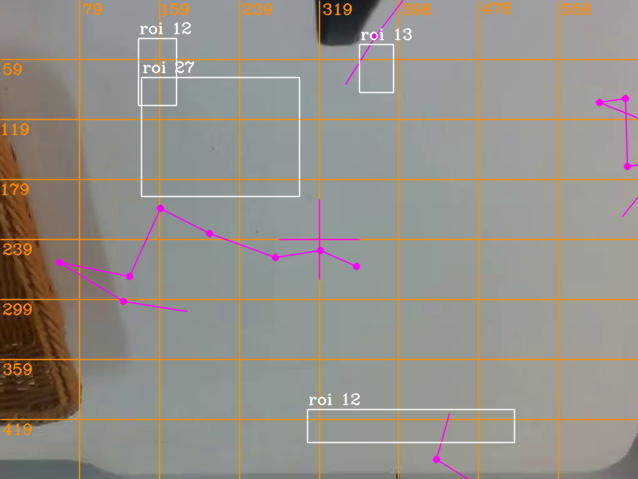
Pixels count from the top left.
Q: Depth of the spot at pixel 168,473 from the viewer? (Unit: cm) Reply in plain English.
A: Close to 78.5 cm.
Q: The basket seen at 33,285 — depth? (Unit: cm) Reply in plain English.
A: The depth is 49.8 cm.
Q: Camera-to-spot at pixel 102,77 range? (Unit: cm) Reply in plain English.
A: Somewhere near 46.1 cm.
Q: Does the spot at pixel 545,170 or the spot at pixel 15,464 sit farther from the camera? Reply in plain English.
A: The spot at pixel 15,464 is the farther one.
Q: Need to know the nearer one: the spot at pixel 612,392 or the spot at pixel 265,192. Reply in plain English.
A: Looks like the spot at pixel 265,192.
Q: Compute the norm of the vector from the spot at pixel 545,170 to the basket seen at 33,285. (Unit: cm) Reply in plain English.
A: Estimated: 34.4 cm.
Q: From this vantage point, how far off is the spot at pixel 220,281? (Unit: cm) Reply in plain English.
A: 58.9 cm or so.
